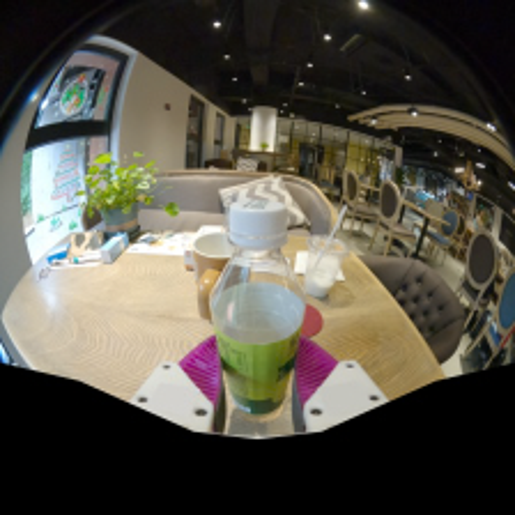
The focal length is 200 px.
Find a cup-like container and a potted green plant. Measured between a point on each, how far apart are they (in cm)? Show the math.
Cup-like container: at (318, 281), depth: about 38.4 cm
Potted green plant: at (116, 189), depth: about 44.9 cm
Gap in the image plane: about 58.7 cm
Depth gap = 44.9 - 38.4 = 6.5 cm
Distance = sqrt(gap in the image plane^2 + depth gap^2) = sqrt(58.7^2 + 6.5^2) = 59.1 cm
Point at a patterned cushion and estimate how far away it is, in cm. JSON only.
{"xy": [270, 189], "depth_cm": 132.7}
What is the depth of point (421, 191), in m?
4.343
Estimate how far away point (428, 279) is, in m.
0.613
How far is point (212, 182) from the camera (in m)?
1.417
